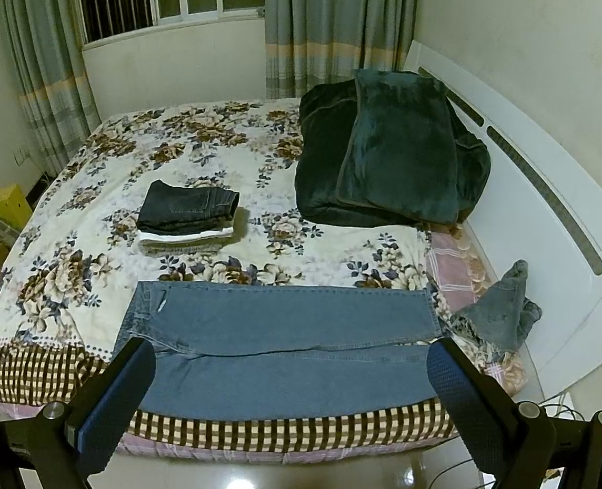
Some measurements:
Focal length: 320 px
1. How far off is the spot at <281, 3> from the spot at <186, 225>?
[A] 90 cm
[B] 368 cm
[C] 144 cm
[D] 230 cm
C
2. Which is closer to the camera if you compare the spot at <281, 3> and the spot at <223, 353>?
[A] the spot at <281, 3>
[B] the spot at <223, 353>
B
3. Can you tell how far the spot at <83, 169> is from the camera?
[A] 132 cm
[B] 69 cm
A
4. For the spot at <476, 236> and the spot at <111, 255>, how much farther from the camera is the first?
[A] 8 cm
[B] 4 cm
[C] 31 cm
[D] 16 cm
D
5. Okay, the spot at <155, 13> versus the spot at <186, 225>: which one's closer to the camera?
[A] the spot at <155, 13>
[B] the spot at <186, 225>
B
